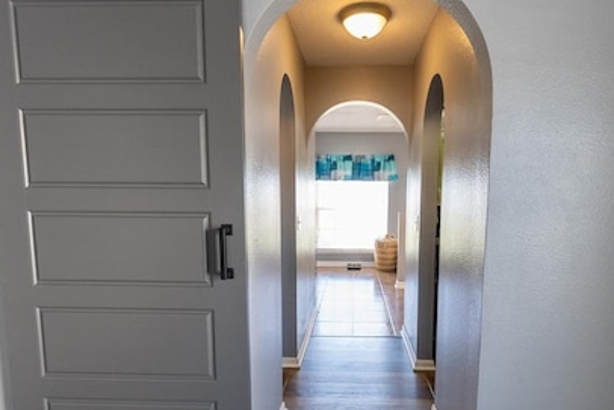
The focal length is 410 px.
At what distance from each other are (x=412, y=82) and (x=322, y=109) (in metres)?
0.77

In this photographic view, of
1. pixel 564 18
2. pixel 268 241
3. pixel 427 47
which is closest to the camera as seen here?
pixel 564 18

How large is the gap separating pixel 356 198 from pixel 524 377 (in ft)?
20.5

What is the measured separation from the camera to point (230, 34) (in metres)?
1.50

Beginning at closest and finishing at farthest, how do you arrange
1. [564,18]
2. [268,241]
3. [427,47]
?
[564,18]
[268,241]
[427,47]

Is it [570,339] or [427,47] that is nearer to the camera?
[570,339]

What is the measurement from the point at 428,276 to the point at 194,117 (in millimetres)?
2177

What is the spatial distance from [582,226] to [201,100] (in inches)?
56.8

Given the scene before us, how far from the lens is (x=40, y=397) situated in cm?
165

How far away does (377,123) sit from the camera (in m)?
6.55

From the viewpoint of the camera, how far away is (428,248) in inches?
119

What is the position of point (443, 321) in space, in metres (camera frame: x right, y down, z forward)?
(0.77, 0.66, 2.22)

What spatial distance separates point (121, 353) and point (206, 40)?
1.19 meters

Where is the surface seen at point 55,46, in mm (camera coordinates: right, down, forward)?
(-861, -541, 1567)

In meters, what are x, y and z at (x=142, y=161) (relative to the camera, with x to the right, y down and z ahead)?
(-0.58, -0.15, 1.55)

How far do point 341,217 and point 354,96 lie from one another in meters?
4.40

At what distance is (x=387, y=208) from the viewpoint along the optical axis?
743 cm

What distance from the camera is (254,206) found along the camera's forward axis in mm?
1755

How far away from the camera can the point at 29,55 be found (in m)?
1.58

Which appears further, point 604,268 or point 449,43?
point 449,43

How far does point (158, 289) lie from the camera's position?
5.17 feet

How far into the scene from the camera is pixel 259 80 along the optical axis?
188cm

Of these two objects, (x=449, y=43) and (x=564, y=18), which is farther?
(x=449, y=43)
